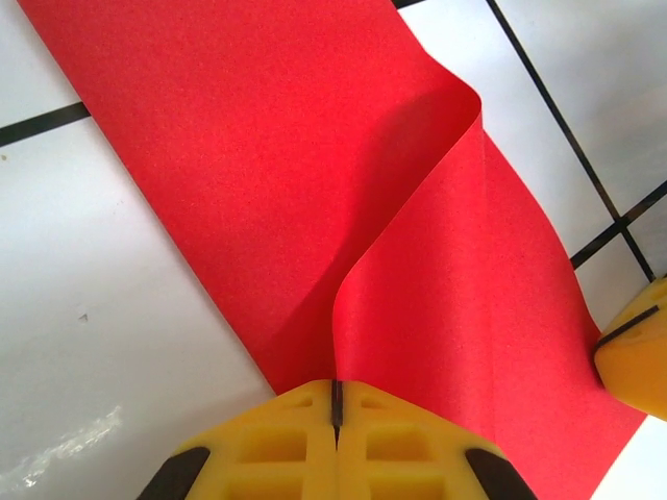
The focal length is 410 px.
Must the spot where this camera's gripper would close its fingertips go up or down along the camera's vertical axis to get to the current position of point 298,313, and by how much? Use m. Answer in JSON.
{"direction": "up", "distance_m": 0.019}

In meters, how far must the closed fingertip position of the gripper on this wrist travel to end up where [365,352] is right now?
0.013

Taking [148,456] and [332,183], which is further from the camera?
[332,183]

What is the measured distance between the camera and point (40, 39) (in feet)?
0.307

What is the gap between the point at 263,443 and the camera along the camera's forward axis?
0.233 ft

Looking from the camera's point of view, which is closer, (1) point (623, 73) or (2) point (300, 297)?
(2) point (300, 297)

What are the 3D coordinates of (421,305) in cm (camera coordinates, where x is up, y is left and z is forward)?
(-1.3, -2.1, 9.8)

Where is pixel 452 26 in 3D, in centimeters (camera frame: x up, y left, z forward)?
(7.4, -4.0, 13.5)

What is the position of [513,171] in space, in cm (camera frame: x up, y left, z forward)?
(2.6, -5.8, 13.1)

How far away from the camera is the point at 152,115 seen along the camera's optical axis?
0.098m

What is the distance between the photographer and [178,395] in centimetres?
8.9

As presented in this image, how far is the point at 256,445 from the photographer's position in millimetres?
71

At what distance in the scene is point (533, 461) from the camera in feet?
0.373

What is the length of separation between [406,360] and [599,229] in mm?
92

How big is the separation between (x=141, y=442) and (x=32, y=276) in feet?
0.135

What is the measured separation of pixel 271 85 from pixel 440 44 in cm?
6.0

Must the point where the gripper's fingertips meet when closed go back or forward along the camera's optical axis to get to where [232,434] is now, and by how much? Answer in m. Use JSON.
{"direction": "back", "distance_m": 0.026}

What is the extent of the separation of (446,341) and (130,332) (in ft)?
0.232

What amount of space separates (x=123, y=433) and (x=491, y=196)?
115 millimetres

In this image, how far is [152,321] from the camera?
90 millimetres

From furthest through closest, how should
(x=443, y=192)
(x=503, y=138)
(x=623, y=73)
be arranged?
(x=623, y=73) → (x=503, y=138) → (x=443, y=192)

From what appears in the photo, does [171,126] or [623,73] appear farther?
[623,73]

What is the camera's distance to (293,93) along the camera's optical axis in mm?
111

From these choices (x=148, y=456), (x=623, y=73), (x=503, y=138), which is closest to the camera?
(x=148, y=456)

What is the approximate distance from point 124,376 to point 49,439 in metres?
0.017

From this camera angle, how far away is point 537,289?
0.411ft

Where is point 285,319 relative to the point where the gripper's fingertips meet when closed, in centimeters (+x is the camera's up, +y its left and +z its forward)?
(1.8, 1.3, 0.6)
